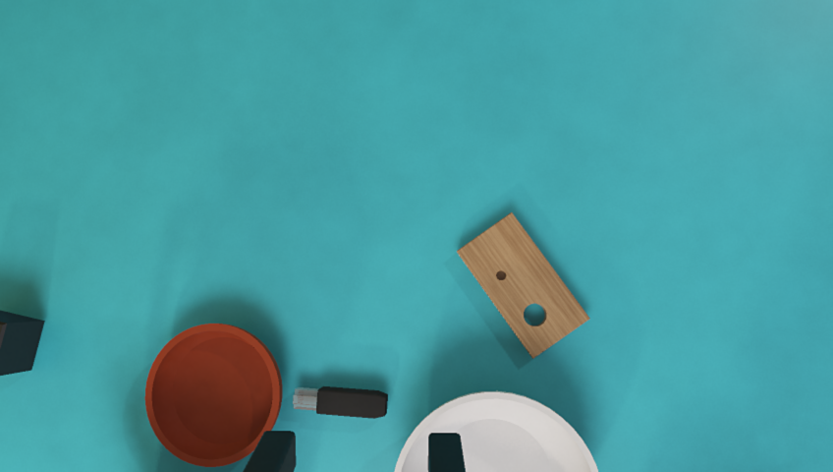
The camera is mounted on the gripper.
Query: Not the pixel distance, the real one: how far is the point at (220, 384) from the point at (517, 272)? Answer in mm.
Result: 196
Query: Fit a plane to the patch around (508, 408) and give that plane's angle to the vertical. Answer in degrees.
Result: 38
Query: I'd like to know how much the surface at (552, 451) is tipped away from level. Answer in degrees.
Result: 44
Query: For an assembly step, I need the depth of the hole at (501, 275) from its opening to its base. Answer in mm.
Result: 5
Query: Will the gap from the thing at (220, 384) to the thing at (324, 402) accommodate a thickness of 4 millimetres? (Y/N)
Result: Y
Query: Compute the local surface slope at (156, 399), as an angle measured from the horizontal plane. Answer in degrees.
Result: 80
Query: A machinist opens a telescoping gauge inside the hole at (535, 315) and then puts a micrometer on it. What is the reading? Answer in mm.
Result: 14
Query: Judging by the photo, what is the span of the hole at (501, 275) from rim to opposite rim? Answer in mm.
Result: 6
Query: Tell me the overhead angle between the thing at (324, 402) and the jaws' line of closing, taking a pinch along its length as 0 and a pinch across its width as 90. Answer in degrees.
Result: 3
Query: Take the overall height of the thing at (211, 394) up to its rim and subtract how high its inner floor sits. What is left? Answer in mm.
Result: 15
